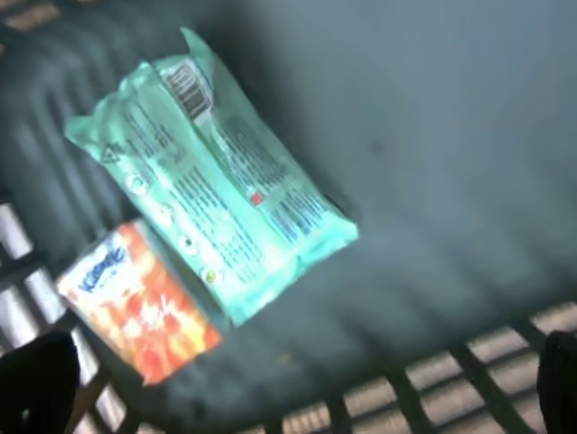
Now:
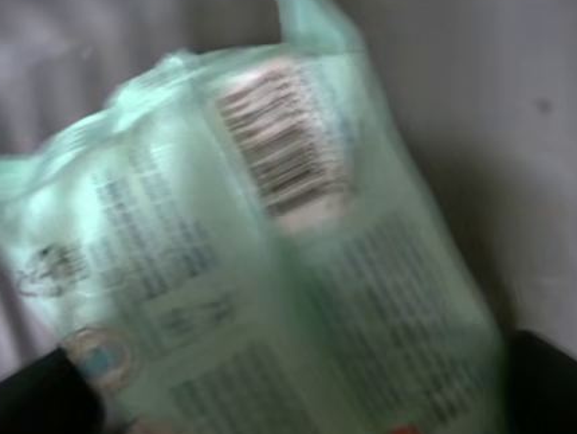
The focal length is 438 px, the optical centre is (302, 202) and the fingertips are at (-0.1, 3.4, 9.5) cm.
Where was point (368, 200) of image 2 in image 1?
[223, 108]
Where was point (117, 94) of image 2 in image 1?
[122, 82]
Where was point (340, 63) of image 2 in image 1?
[204, 59]
